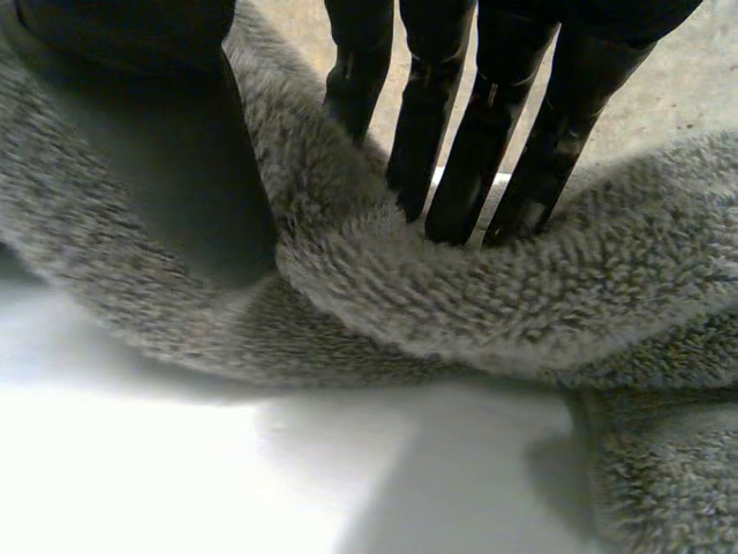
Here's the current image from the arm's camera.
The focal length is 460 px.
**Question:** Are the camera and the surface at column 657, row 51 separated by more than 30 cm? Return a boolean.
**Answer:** True

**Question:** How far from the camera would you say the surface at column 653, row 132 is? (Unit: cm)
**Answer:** 54.9 cm

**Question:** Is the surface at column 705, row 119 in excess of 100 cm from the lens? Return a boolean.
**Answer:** False

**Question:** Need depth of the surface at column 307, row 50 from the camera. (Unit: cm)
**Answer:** 74.8 cm

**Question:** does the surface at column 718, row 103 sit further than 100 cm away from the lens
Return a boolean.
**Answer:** False

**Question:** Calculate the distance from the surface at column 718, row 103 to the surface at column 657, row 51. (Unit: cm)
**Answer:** 9.0 cm

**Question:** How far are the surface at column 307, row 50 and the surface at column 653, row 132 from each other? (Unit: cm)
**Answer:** 52.7 cm

